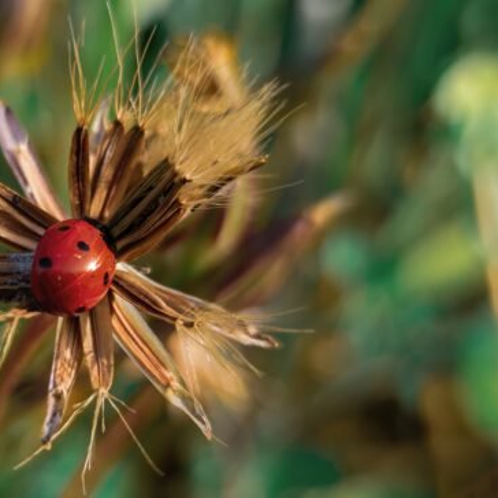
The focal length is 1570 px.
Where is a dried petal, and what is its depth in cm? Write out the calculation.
Position in the image: (186, 309)
Edge pixels: (115, 279), (275, 346)
Size in the image = √((275 - 115)² + (346 - 279)²) = 173 px
Real size ≈ 1.2 cm
Depth = focal length · real size / size in the image = 1570 · 1.2 / 173 = 10.9 cm
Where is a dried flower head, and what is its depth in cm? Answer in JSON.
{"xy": [86, 238], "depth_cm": 10.0}
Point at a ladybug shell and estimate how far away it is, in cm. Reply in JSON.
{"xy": [71, 268], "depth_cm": 9.8}
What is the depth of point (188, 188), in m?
0.103
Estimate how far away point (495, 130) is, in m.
0.155
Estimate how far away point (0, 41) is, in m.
0.138
